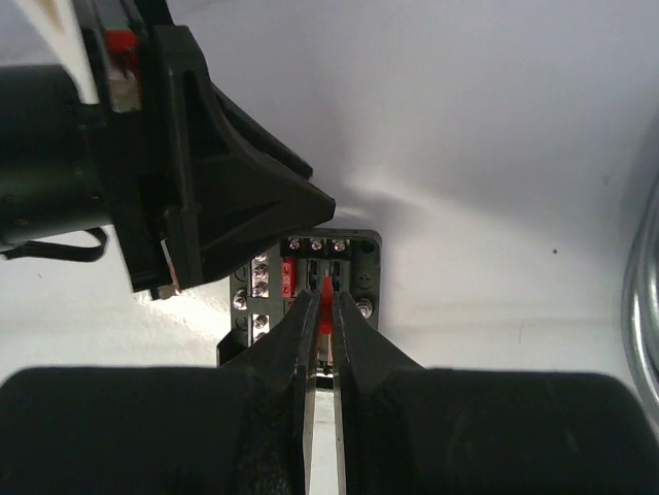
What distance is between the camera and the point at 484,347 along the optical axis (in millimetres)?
234

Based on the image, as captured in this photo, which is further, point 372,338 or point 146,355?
point 146,355

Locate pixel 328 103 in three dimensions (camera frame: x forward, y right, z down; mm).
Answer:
(225, -2, -82)

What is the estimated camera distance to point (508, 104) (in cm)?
21.0

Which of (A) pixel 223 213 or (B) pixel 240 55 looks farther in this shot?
(B) pixel 240 55

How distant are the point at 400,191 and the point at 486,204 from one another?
1.87 inches

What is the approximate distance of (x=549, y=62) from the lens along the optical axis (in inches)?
8.01

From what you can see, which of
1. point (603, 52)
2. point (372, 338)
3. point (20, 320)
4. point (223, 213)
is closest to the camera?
point (372, 338)

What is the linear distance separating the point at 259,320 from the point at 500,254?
0.456 ft

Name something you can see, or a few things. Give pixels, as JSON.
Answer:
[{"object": "red fuse", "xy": [325, 284]}]

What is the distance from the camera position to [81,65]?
106mm

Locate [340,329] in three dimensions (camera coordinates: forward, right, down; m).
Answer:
(0.103, 0.002, 0.020)

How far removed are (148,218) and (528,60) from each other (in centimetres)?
19.7

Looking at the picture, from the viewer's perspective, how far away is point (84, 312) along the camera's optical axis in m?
0.277

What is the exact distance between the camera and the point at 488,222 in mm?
222

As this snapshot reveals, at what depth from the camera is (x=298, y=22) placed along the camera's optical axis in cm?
22.0

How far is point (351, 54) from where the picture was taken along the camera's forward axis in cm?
21.9

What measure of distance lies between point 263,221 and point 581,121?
0.169m
